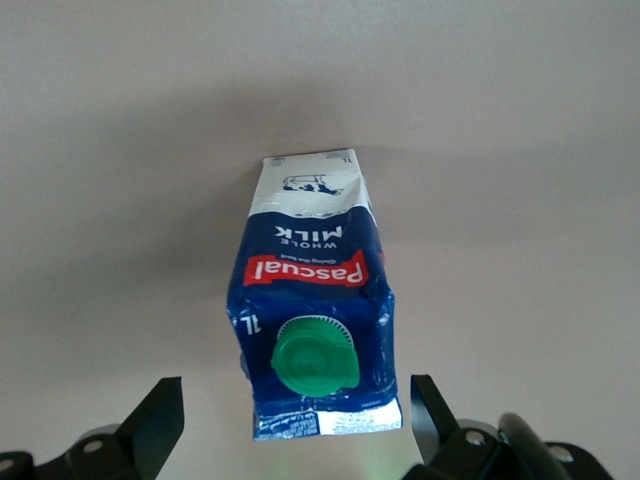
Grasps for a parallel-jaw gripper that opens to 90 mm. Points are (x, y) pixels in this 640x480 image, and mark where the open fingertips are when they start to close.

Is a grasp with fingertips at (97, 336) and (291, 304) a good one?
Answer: No

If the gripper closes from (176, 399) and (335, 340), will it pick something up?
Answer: No

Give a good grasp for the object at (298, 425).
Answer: [[219, 344], [412, 320]]

